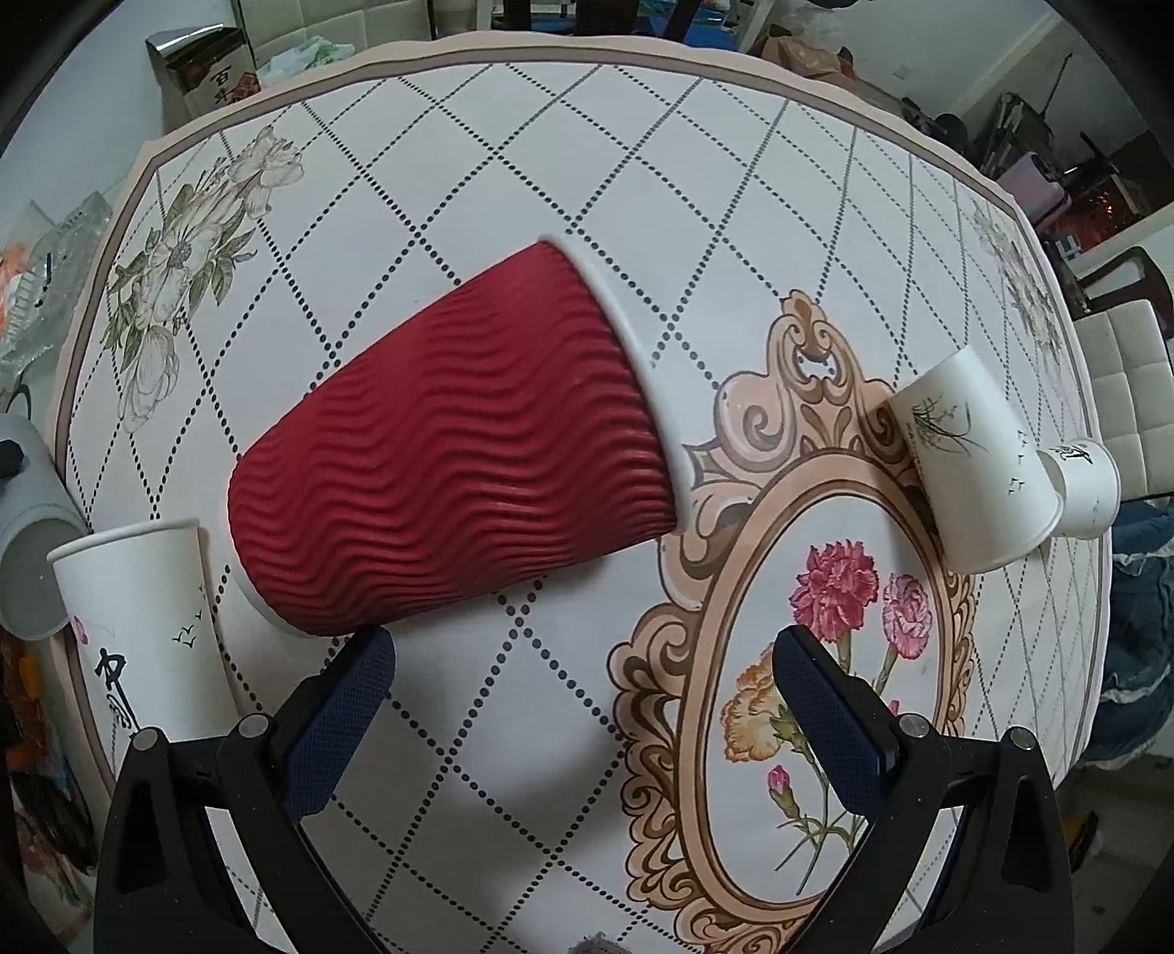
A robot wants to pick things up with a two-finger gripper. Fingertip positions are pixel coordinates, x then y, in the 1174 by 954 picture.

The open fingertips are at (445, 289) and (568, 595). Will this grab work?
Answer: Yes

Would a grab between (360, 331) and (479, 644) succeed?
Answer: Yes

